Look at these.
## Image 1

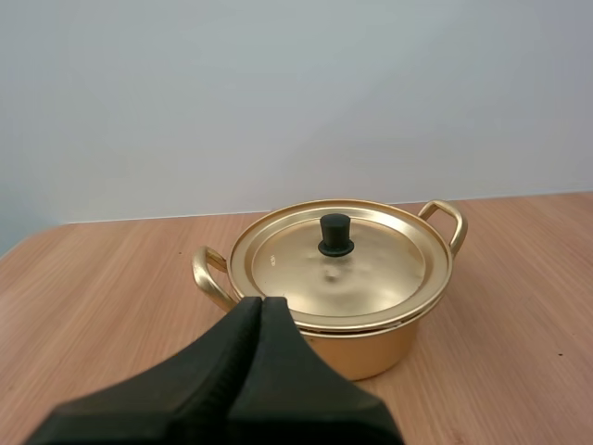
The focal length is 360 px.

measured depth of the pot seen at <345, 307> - 228 millimetres
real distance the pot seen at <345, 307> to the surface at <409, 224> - 113 millimetres
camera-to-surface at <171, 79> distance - 414 millimetres
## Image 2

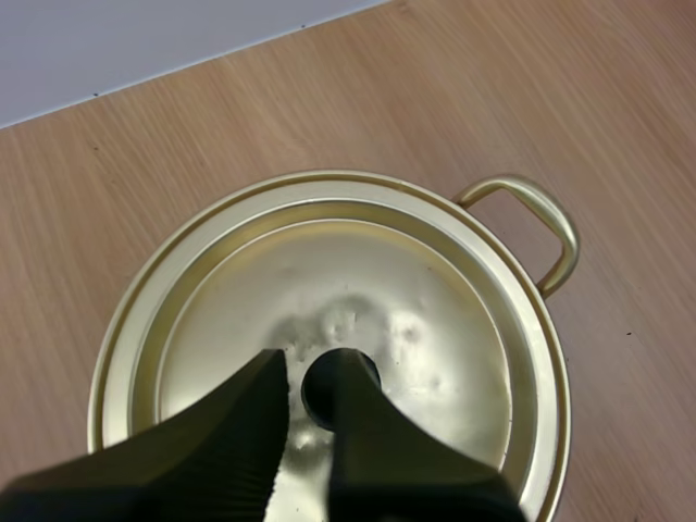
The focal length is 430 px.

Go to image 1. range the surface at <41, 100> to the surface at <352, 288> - 428 millimetres
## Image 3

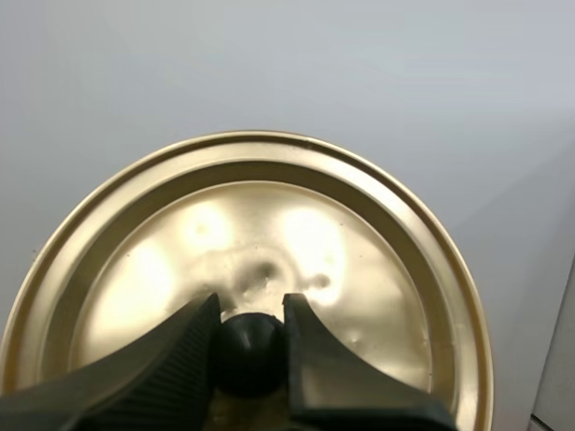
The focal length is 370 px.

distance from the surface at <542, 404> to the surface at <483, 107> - 605 millimetres
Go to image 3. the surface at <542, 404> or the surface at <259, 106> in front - the surface at <259, 106>
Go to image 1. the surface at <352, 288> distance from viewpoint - 240 millimetres
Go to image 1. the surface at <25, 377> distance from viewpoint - 277 millimetres
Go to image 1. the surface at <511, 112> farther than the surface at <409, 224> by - 144 millimetres
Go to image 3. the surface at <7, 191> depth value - 378 millimetres
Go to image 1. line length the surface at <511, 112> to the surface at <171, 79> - 417 millimetres
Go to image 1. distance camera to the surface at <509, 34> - 406 millimetres
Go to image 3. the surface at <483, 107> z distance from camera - 525 millimetres
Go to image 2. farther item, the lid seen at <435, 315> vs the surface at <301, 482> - the lid seen at <435, 315>
